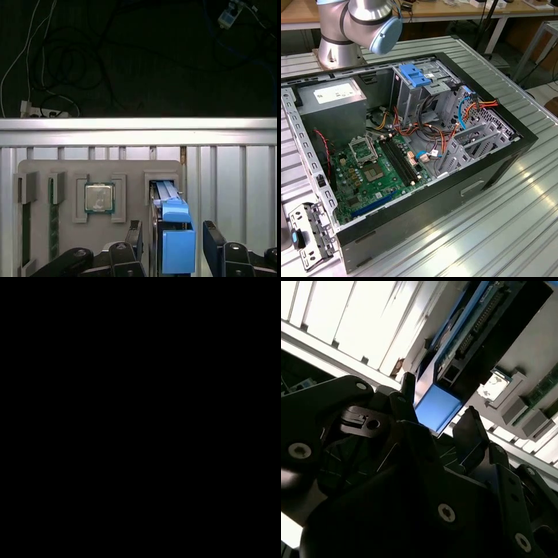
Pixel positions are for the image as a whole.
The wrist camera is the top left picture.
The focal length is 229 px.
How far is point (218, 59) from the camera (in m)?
1.149
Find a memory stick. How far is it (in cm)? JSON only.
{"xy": [53, 226], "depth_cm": 27.0}
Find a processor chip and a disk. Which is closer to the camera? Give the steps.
Processor chip: pixel (98, 198), depth ≈ 27.5 cm
Disk: pixel (178, 248), depth ≈ 14.0 cm
Comparison: 14.0 < 27.5
Closer: disk
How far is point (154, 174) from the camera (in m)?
0.277
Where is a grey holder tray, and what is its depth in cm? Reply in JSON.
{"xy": [40, 167], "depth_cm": 28.3}
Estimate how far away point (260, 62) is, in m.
1.158
